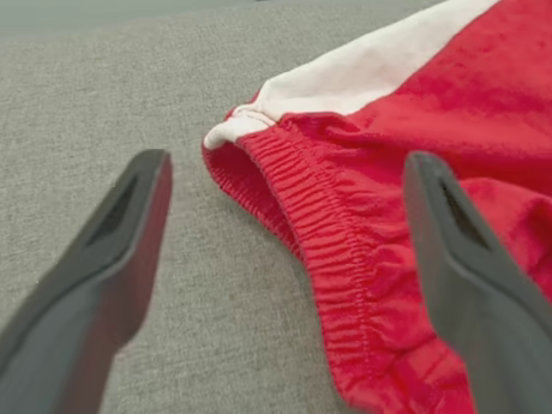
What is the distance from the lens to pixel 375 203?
0.18 meters

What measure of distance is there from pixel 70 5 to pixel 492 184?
56.5 centimetres

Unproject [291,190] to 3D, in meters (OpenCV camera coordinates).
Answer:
(0.005, -0.005, 0.178)

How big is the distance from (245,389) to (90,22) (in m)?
0.56

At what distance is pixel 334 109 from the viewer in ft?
0.64

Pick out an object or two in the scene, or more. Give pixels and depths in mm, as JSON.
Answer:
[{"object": "elastic waistband", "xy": [330, 265], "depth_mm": 165}]

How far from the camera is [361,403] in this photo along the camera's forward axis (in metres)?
0.15

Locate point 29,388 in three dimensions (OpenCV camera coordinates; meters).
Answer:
(-0.027, 0.020, 0.066)

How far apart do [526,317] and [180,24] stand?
1.007ft

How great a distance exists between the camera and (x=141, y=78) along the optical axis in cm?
29.0

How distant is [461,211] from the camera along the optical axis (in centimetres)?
9.2

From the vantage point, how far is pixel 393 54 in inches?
7.84

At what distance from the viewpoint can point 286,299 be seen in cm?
19.8

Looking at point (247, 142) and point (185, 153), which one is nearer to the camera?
point (247, 142)

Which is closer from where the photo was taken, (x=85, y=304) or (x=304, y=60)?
(x=85, y=304)

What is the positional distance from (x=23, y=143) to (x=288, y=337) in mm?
150

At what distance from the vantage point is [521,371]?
0.07m

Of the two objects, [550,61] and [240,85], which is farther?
[240,85]
